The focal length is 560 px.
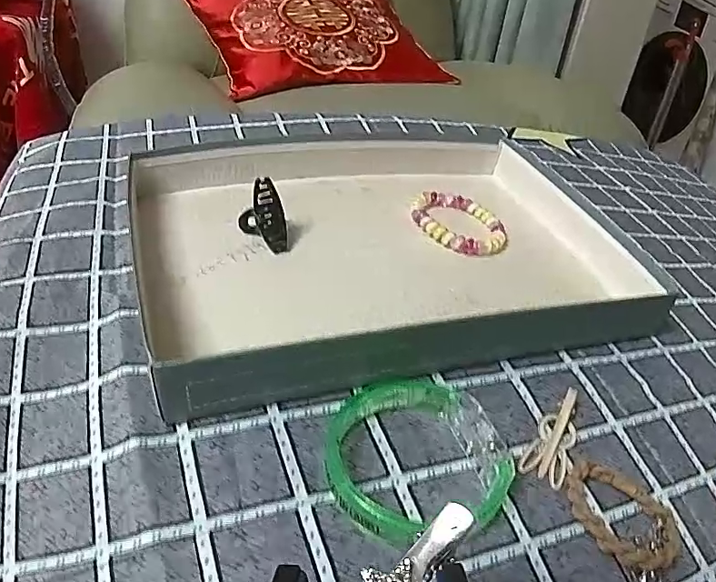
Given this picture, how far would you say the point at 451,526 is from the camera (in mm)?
128

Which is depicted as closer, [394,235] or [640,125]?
[394,235]

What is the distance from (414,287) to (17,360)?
0.700 ft

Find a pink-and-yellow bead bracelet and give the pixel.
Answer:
(460,224)

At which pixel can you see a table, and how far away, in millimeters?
(18, 453), 201 millimeters

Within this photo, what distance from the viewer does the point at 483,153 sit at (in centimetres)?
45.3

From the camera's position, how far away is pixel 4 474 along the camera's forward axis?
0.627 ft

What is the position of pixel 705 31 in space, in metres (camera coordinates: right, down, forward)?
(1.293, -1.115, 1.723)

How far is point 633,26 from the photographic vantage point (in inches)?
50.76

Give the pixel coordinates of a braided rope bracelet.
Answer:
[623, 516]

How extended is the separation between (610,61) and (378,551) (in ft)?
5.010

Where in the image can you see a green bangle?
(411,453)

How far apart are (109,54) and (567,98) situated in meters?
1.238

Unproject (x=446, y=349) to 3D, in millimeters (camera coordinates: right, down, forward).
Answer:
(40, 26, 254)

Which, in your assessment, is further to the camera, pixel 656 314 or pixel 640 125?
pixel 640 125

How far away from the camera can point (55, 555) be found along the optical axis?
16.8 cm

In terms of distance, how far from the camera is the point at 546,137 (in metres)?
0.604

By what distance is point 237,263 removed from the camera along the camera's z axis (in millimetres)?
312

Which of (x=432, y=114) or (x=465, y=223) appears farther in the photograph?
(x=432, y=114)

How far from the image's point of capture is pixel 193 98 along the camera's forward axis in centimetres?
76.4

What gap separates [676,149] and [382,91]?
178.7 cm
